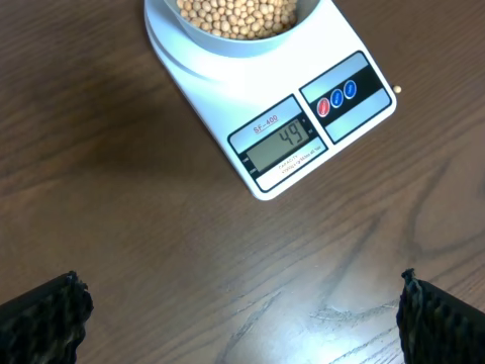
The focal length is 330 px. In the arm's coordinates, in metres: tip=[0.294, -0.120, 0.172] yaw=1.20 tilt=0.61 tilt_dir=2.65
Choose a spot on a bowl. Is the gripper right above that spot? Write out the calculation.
Bowl: at (236, 31)
Going straight down, the gripper lands at: (227, 255)
Offset right in the picture ≈ 0.002 m
Offset up in the picture ≈ 0.164 m
Picture right, in the arm's axes = (cos(yaw), sin(yaw)) = (cos(1.20), sin(1.20)) = (0.362, 0.932)
Picture up, in the arm's axes = (-sin(yaw), cos(yaw)) = (-0.932, 0.362)
Move = offset right × picture right + offset up × picture up = 0.002 × (0.362, 0.932) + 0.164 × (-0.932, 0.362) = (-0.152, 0.061) m
Target = tip + move = (0.294, -0.120) + (-0.152, 0.061) = (0.142, -0.059) m
Length of the move = √((-0.152)² + 0.061²) = 0.164 m
Lined up (within 0.02 m)? 0.164 ≥ 0.02, so no
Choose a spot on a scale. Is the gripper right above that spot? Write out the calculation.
Scale: at (270, 105)
Going straight down, the gripper lands at: (227, 255)
Offset right in the picture ≈ 0.031 m
Offset up in the picture ≈ 0.122 m
Picture right, in the arm's axes = (cos(yaw), sin(yaw)) = (cos(1.20), sin(1.20)) = (0.362, 0.932)
Picture up, in the arm's axes = (-sin(yaw), cos(yaw)) = (-0.932, 0.362)
Move = offset right × picture right + offset up × picture up = 0.031 × (0.362, 0.932) + 0.122 × (-0.932, 0.362) = (-0.102, 0.073) m
Target = tip + move = (0.294, -0.120) + (-0.102, 0.073) = (0.192, -0.047) m
Length of the move = √((-0.102)² + 0.073²) = 0.125 m
Lined up (within 0.02 m)? 0.125 ≥ 0.02, so no
